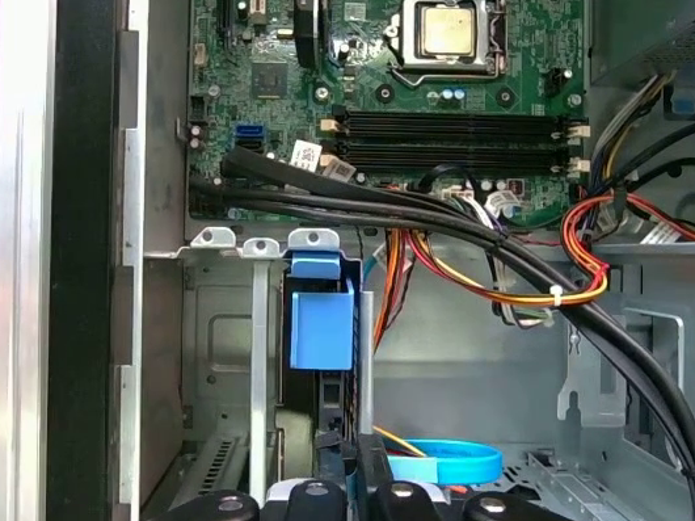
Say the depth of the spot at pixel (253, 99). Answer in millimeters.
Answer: About 313mm.
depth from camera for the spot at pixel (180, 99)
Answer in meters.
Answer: The depth is 0.293m.
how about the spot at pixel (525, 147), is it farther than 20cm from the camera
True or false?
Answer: True
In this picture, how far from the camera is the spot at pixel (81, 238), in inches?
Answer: The spot at pixel (81, 238) sits about 6.1in away.
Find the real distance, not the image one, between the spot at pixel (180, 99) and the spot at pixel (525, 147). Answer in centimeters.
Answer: It comes to 20.9cm.
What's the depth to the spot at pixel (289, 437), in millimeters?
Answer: I'd say 182mm.
